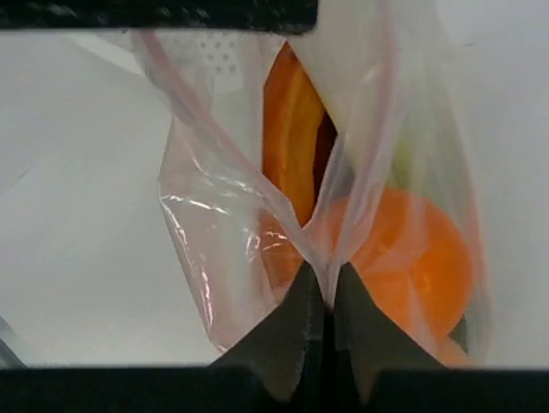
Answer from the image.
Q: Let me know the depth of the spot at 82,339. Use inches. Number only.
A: 15.8
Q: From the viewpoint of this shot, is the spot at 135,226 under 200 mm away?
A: Nope
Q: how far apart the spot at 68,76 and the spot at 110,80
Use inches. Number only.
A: 1.4
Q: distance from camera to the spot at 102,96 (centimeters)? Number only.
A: 44.5
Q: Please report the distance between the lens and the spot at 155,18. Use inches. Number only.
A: 4.0
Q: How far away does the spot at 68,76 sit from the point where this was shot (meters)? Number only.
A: 0.452
